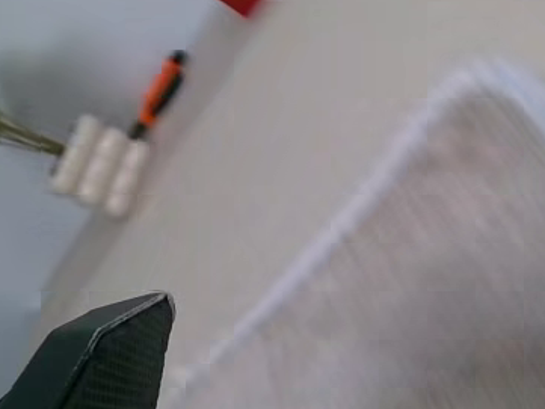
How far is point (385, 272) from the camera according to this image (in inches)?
7.94

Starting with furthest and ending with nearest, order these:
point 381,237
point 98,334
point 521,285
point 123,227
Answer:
point 123,227, point 381,237, point 521,285, point 98,334

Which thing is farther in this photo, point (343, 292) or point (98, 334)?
point (343, 292)

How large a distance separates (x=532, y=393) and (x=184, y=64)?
577 mm

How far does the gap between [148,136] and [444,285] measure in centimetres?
54.6

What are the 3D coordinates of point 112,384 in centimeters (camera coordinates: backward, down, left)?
(-7.4, 2.2, 2.0)

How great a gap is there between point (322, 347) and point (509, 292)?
8.7 cm

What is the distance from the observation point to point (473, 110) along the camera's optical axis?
0.639ft

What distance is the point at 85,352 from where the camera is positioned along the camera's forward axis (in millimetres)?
70

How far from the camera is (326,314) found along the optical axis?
222 millimetres

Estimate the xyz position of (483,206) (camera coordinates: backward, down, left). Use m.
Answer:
(-0.172, 0.000, -0.062)

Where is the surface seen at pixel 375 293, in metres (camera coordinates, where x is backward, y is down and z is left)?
(-0.202, 0.031, -0.036)

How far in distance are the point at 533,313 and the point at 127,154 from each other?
22.12 inches

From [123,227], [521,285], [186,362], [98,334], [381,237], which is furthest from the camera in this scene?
[123,227]

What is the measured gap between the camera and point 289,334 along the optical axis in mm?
239

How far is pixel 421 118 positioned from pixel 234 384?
13.8 centimetres

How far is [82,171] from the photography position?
63.5 cm

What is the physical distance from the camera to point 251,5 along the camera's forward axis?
50.5 cm

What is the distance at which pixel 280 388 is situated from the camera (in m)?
0.229

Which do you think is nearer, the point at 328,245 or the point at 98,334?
the point at 98,334

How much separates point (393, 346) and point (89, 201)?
512 millimetres

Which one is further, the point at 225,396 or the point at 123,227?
the point at 123,227

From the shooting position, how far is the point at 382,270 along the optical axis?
0.204 meters
